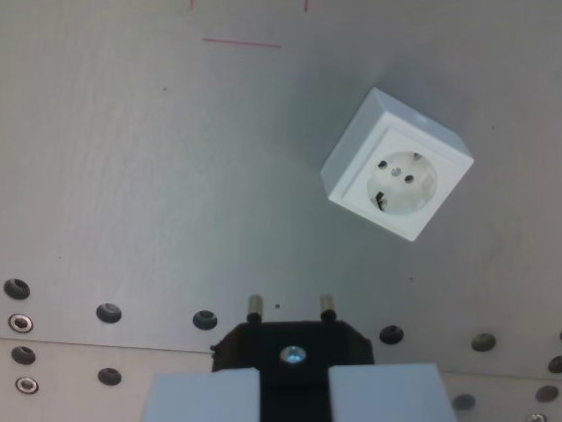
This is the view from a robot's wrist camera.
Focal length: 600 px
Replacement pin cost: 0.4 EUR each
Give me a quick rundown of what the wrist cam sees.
A boxy wall-type power outlet sits at an angle on a metallic-looking surface with rows of holes near the bottom. At the lower edge, the gripper's pale jaws hold a dark plug with two metal pins pointing towards the top of the image. A few thin red lines are marked on the surface near the top.
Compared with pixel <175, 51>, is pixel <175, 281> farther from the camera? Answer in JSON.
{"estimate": true}
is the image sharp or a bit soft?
It's a bit soft and slightly hazy, but the main objects are still clear.
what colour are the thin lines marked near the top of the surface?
Red, slightly pinkish
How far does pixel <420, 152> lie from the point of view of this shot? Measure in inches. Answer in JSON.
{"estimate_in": 13.1}
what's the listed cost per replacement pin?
0.4 EUR each
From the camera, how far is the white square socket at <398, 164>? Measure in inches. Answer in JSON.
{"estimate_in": 14.0}
